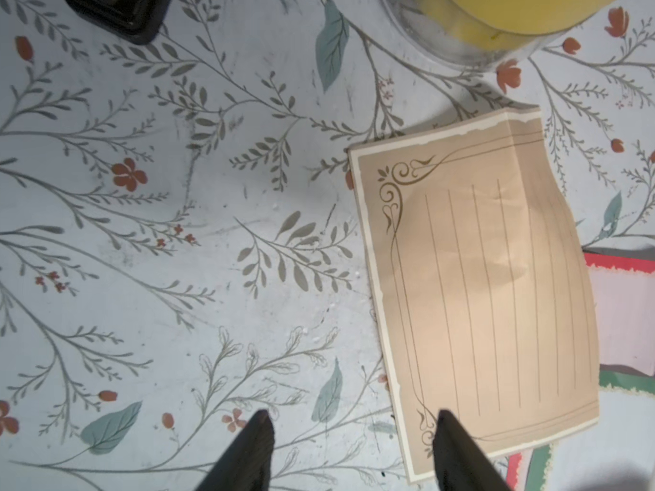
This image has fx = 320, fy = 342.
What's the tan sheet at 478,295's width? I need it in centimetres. 12.6
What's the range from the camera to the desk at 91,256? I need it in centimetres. 15.2
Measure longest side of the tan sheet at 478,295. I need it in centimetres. 19.0
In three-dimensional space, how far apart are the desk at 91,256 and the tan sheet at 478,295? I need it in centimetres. 19.4
